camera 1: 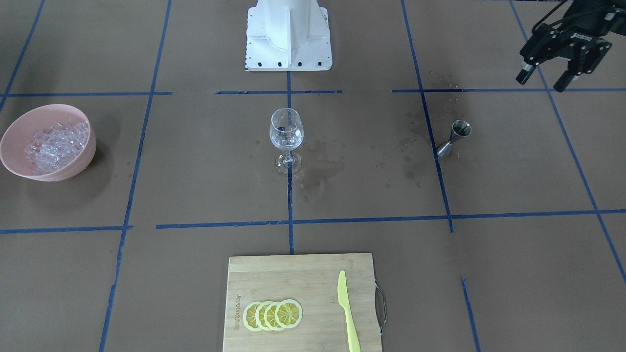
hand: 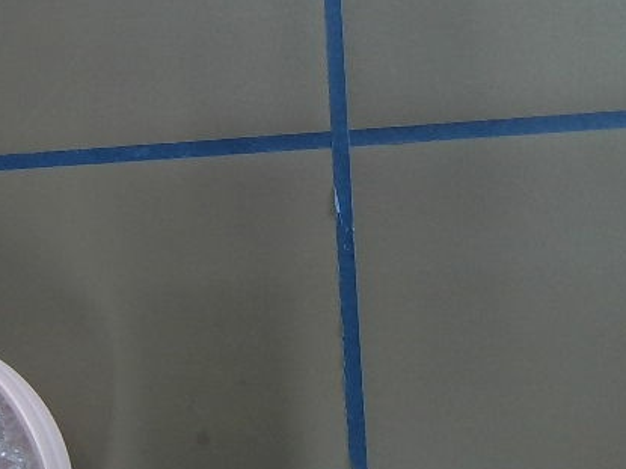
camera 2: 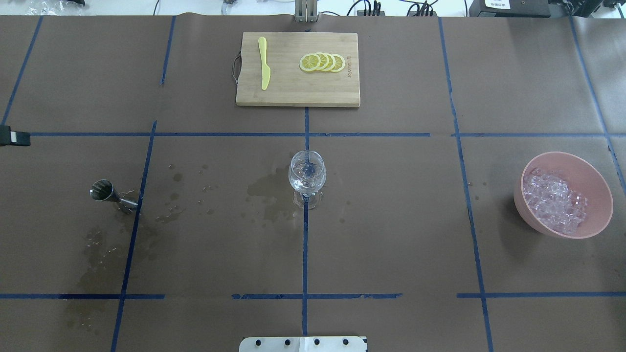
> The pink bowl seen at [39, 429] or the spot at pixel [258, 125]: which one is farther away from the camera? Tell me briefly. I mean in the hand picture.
The spot at pixel [258, 125] is more distant.
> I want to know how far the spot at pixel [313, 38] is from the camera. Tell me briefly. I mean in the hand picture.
Estimated at 42.0 centimetres.
